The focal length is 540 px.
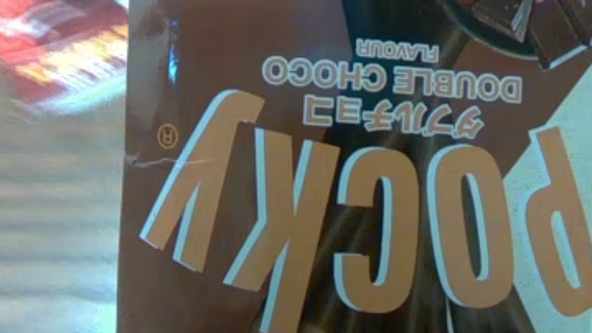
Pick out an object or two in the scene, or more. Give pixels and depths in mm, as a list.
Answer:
- Pocky Double Choco box [365, 200]: 70 mm

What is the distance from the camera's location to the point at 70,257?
229 mm

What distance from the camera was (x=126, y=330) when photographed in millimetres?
72

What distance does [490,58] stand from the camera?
69mm

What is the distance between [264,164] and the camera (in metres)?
0.070

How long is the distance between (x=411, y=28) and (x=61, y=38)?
0.139m

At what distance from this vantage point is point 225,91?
0.231 feet

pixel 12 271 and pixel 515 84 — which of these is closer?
pixel 515 84

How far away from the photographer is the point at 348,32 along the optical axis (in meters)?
0.070

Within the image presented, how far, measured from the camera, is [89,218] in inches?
8.90

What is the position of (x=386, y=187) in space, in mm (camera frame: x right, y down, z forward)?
(12, 3, 70)

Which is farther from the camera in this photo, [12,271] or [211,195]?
[12,271]

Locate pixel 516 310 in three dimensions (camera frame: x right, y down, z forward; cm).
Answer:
(3.0, 2.0, 7.0)

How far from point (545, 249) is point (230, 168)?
1.71 inches

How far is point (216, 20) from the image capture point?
0.231 feet

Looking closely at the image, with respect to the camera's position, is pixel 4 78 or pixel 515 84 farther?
pixel 4 78

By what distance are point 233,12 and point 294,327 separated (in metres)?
0.042
